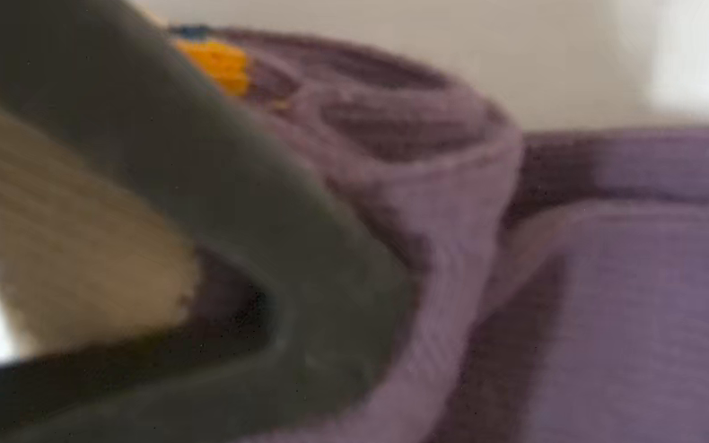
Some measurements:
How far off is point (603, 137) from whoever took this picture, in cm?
About 8.8 centimetres.

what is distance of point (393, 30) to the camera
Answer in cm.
About 9.6 centimetres.

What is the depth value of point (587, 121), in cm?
About 9.1 centimetres.

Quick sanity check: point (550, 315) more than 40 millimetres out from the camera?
Yes.

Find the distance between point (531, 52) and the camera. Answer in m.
About 0.092 metres.

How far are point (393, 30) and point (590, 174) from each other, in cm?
About 3.3 centimetres.

